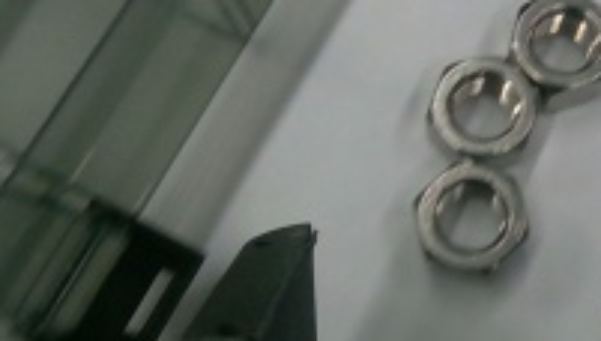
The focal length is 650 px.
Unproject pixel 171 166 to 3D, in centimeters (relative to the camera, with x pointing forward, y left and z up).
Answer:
(14.5, 2.6, 0.1)

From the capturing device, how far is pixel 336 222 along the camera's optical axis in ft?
0.444

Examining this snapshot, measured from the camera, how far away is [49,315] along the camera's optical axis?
0.361ft

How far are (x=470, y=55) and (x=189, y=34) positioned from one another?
58mm

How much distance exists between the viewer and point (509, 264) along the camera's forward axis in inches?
4.92

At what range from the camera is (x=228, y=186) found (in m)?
0.142

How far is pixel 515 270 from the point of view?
124 millimetres

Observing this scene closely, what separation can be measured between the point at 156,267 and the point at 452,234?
0.189 feet

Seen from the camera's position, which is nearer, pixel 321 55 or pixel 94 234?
pixel 94 234

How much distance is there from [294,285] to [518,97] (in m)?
0.069

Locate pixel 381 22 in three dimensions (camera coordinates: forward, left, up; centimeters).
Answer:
(14.5, -1.8, 3.3)

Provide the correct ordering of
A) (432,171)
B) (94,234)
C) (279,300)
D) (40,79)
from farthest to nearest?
(40,79), (432,171), (94,234), (279,300)

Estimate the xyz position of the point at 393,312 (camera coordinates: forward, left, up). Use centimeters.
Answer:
(12.8, -1.9, -2.9)

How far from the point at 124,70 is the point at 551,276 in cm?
8.7

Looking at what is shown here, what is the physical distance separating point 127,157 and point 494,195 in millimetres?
69

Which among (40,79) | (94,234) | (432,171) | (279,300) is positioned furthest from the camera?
(40,79)

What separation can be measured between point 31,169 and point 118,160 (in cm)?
2.1

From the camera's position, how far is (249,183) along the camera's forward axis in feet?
0.464

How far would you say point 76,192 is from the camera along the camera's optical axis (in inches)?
4.31

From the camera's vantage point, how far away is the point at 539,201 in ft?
0.417

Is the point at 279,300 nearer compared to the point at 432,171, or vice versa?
the point at 279,300

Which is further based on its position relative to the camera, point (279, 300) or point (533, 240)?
point (533, 240)

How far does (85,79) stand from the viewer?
0.106 m
